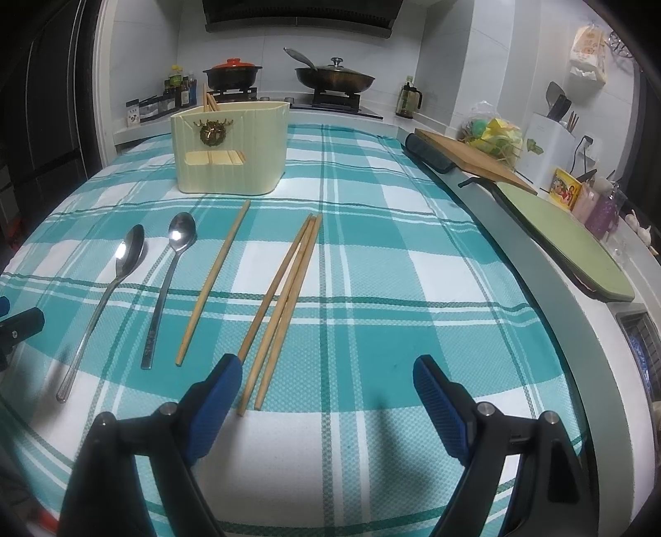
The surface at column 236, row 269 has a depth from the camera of 0.23 metres.
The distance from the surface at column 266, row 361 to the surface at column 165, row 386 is 0.08 metres.
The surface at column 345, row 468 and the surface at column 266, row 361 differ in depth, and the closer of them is the surface at column 345, row 468.
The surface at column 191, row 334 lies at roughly 0.17 metres from the camera.
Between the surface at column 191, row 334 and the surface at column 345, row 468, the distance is 0.14 metres.
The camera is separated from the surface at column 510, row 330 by 0.21 metres.
